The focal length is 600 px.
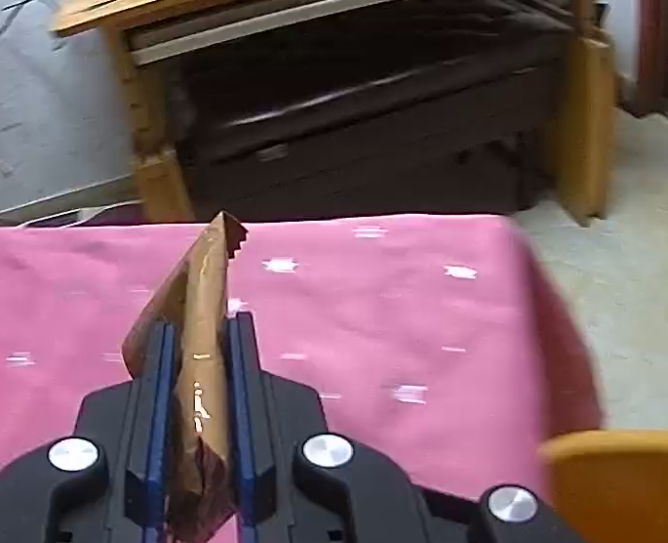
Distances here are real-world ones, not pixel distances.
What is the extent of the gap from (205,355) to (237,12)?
926 millimetres

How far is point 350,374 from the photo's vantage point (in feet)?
0.80

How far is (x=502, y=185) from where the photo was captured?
1583 mm

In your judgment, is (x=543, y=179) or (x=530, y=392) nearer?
(x=530, y=392)

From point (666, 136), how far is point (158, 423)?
1967 mm

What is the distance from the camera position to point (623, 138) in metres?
1.69

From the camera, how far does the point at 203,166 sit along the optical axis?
1.06 meters

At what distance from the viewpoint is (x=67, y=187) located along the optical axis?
1.68 m

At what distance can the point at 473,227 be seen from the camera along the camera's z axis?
11.75 inches

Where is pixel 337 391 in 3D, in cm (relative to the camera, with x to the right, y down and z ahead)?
(0.3, 4.8, 23.8)

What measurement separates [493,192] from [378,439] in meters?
1.42

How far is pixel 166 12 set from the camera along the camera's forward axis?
2.858 ft

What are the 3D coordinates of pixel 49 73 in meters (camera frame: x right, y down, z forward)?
(-0.775, -0.541, 1.449)

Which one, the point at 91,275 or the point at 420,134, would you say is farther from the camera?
the point at 420,134

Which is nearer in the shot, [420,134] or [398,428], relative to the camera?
[398,428]

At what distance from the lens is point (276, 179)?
3.687 feet

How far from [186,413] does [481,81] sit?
1.21 metres
